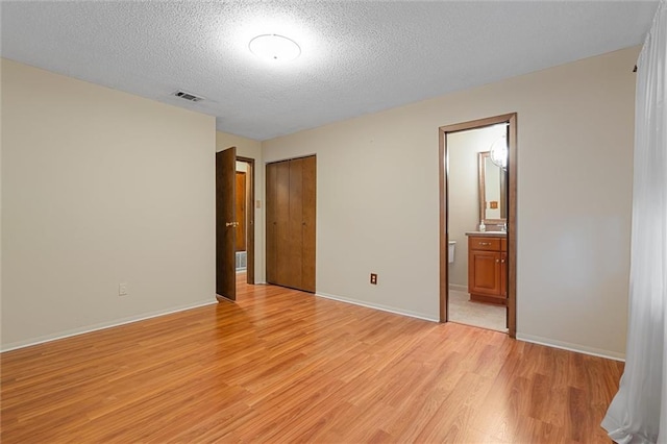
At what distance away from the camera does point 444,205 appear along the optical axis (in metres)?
3.29

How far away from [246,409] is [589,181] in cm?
308

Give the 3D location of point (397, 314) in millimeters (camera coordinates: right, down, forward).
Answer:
(761, 1095, 3609)

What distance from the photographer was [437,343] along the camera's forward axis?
2.75m

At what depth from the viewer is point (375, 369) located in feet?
7.45

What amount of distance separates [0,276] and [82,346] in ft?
2.88

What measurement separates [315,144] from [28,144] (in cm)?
309

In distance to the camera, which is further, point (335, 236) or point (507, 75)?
point (335, 236)

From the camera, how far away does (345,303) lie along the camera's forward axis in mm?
4082

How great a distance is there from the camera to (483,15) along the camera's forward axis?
1984 mm

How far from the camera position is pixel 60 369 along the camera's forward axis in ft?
7.43

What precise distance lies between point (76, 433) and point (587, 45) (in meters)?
4.17

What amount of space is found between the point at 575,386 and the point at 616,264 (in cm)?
105

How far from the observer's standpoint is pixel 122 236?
325 centimetres

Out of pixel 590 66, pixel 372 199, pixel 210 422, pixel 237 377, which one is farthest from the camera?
pixel 372 199

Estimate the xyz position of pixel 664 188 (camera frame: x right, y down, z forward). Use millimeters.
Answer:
(1519, -155, 1396)

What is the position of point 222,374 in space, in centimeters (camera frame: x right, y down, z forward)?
(-80, 110, 218)

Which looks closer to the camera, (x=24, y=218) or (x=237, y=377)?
(x=237, y=377)

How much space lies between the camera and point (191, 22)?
2.06 m

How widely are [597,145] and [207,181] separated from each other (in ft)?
13.5

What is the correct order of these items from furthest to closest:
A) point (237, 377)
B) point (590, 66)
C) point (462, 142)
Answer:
point (462, 142), point (590, 66), point (237, 377)

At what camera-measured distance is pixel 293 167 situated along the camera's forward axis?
16.1ft

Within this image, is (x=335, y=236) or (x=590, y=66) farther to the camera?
(x=335, y=236)
